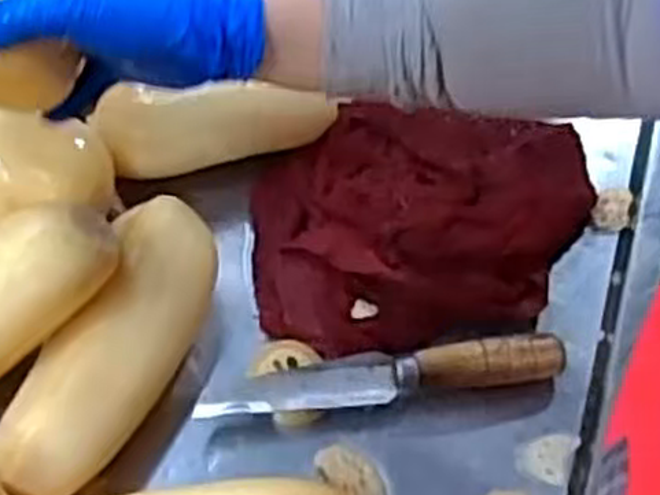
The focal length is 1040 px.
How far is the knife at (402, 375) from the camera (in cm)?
56.9
